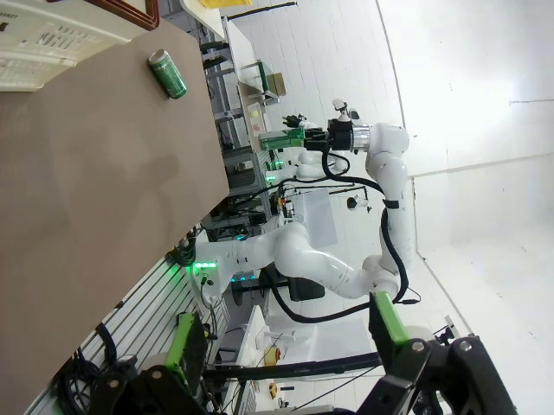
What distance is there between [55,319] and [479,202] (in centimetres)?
550.8

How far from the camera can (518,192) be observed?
425.5 centimetres

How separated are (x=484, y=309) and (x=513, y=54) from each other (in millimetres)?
3974

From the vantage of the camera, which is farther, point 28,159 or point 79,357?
point 79,357

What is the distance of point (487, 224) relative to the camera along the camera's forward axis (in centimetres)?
452.7

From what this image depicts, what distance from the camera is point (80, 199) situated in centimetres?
40.6

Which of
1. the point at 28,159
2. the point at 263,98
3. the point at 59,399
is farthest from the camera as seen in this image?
the point at 263,98

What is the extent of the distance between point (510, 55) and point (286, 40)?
3.624 meters

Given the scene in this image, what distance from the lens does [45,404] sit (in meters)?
0.338

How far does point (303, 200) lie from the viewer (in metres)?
3.111

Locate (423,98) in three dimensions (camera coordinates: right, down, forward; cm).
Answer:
(216.2, -169.4, 411.8)

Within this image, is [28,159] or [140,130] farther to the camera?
[140,130]

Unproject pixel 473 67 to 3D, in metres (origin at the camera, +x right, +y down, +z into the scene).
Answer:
(2.988, -2.226, 3.798)

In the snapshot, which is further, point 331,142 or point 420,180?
point 420,180

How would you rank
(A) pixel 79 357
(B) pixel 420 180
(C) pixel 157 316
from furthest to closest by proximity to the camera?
1. (B) pixel 420 180
2. (C) pixel 157 316
3. (A) pixel 79 357

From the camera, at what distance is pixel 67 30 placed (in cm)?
20.6

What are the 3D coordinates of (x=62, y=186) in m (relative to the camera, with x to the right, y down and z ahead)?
(-0.307, -0.038, 0.373)

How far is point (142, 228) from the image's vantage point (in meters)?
0.568

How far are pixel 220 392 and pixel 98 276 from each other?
596mm

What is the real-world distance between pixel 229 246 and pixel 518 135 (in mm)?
5241

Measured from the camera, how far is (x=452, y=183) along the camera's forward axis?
14.572 ft

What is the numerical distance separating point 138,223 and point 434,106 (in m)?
4.709

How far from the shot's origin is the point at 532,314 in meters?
2.652
